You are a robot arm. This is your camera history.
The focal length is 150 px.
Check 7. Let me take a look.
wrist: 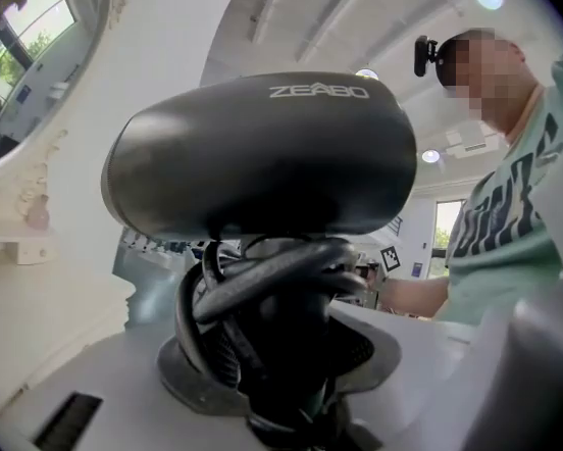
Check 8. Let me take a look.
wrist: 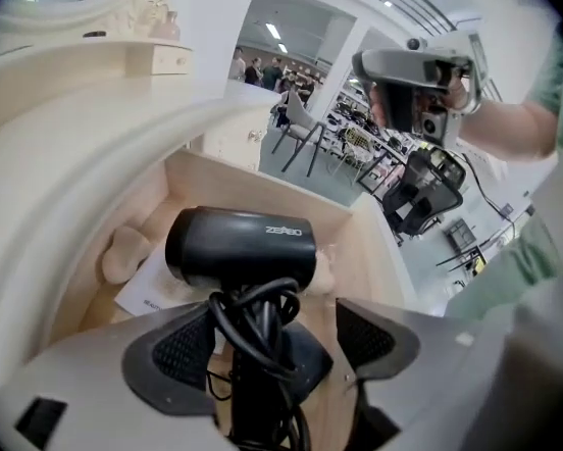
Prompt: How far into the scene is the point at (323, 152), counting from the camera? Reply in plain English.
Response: It's 9.3 feet away.

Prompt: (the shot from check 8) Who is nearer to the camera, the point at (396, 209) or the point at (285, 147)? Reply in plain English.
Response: The point at (396, 209), I think.

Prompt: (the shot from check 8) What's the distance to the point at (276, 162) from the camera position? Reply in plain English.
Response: Somewhere near 5.9 feet.

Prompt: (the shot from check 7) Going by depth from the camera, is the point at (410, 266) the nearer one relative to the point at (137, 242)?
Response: No

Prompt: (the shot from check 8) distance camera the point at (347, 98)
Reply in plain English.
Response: Maybe 7.2 feet.

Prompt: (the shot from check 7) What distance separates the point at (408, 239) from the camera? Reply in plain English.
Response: 14.6 feet.

